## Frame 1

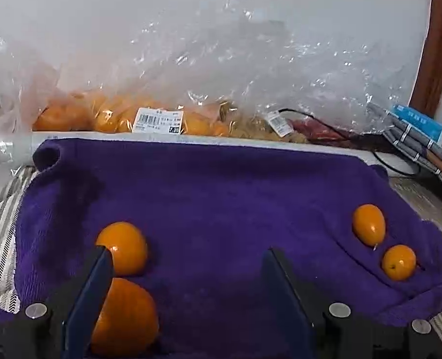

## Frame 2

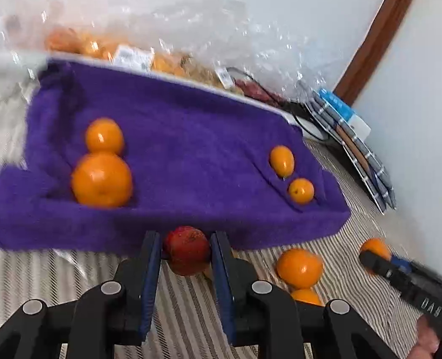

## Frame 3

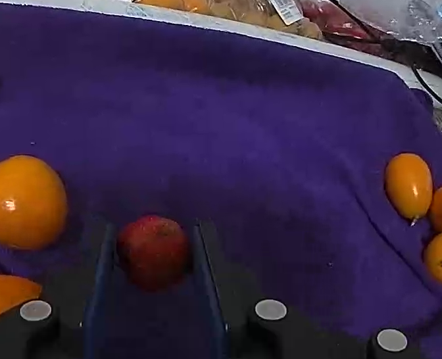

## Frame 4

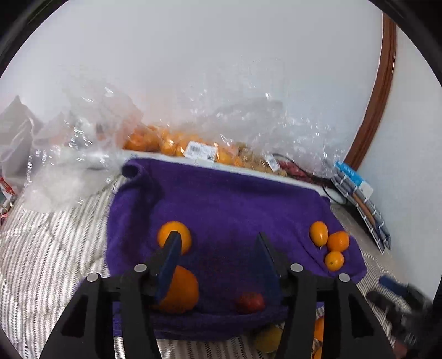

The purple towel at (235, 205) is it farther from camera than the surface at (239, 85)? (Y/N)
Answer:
N
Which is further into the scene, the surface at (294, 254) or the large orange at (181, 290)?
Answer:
The surface at (294, 254), it's more distant.
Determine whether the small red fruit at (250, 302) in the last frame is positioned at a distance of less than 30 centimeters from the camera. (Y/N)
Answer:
Y
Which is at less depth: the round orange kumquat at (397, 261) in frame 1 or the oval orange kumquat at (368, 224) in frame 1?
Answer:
The round orange kumquat is closer to the camera.
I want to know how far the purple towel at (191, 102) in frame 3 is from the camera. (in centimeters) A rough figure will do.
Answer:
23 centimeters or so.
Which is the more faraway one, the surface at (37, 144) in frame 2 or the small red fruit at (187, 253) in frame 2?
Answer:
The surface at (37, 144) in frame 2, I'd say.
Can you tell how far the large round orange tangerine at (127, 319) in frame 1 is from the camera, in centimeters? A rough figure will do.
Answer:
That's 12 centimeters.
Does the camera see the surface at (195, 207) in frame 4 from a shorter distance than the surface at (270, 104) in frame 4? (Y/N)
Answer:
Y
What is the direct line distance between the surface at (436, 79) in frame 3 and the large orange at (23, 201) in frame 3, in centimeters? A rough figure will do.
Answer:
Straight line: 41 centimeters.
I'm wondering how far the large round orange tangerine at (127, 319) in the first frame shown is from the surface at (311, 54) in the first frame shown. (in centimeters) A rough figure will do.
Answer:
It comes to 43 centimeters.
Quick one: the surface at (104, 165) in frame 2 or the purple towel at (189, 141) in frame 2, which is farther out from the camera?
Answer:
The purple towel at (189, 141) in frame 2 is further.
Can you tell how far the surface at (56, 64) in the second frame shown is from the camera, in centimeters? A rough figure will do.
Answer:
Roughly 19 centimeters.
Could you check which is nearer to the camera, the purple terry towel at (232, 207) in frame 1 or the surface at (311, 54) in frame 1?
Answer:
Closer: the purple terry towel at (232, 207) in frame 1
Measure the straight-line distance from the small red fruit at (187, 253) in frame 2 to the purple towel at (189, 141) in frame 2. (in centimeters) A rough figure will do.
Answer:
~19 centimeters
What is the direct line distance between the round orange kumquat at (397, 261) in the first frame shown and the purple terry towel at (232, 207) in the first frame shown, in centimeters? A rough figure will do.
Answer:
Just about 15 centimeters.
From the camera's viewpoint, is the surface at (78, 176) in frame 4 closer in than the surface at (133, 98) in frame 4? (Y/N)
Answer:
Y
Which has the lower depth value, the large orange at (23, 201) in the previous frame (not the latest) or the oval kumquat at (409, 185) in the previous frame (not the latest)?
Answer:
The large orange, I think.
